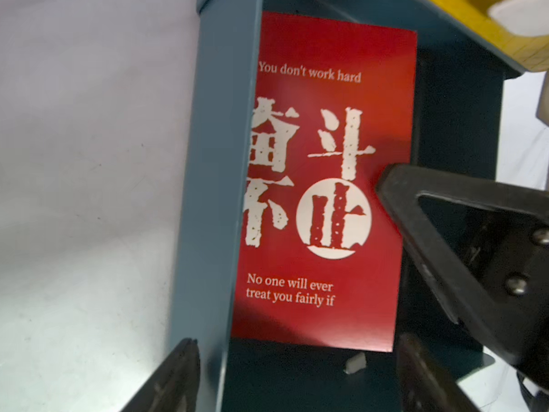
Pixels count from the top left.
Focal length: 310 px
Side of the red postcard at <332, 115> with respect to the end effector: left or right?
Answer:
right
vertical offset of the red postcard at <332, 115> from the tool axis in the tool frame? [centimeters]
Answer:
4.4 up
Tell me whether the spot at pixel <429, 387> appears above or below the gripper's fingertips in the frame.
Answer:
below
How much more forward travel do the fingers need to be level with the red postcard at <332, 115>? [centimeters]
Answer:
8.5
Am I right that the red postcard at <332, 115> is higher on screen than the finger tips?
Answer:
yes
